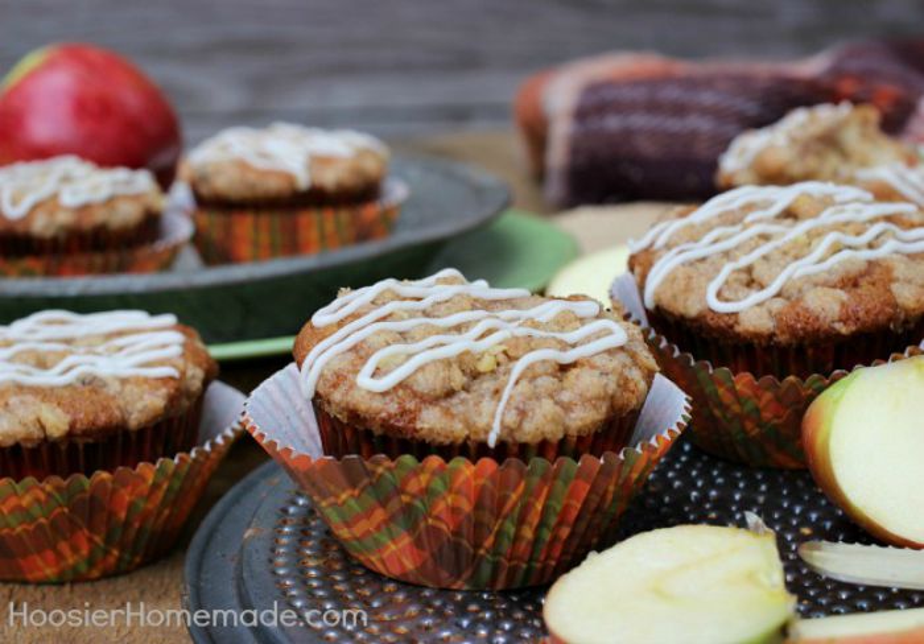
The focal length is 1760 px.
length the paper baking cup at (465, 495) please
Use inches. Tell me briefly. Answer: Physically, the paper baking cup at (465, 495) is about 2.8 inches in length.
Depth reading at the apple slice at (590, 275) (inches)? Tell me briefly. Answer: From where the picture was taken, the apple slice at (590, 275) is about 17.8 inches away.
